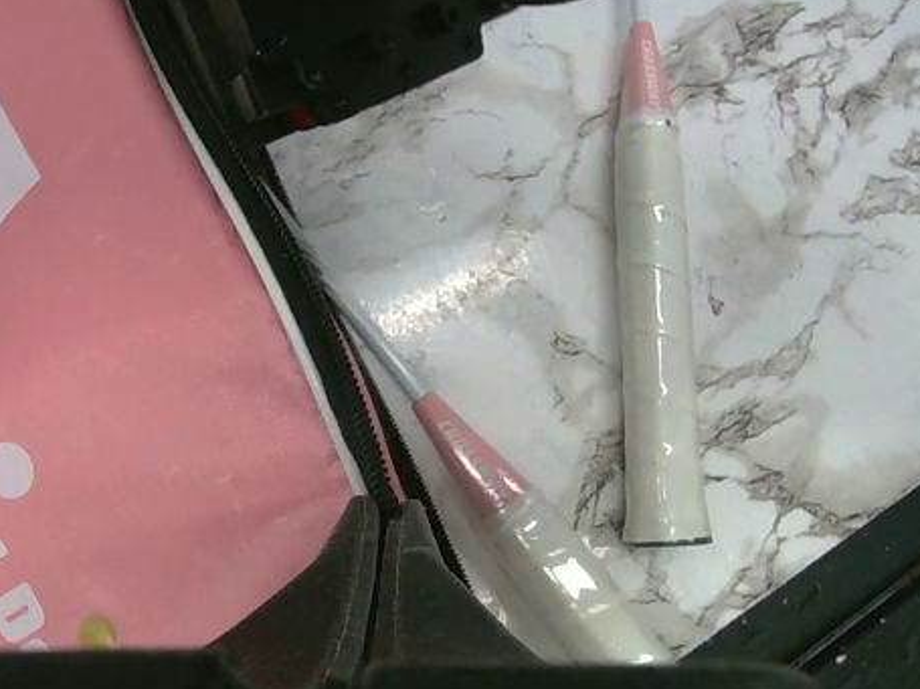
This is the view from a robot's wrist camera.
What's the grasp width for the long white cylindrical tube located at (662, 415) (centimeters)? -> 2.5 centimetres wide.
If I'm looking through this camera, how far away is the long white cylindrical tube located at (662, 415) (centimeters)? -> 28.1 centimetres, roughly.
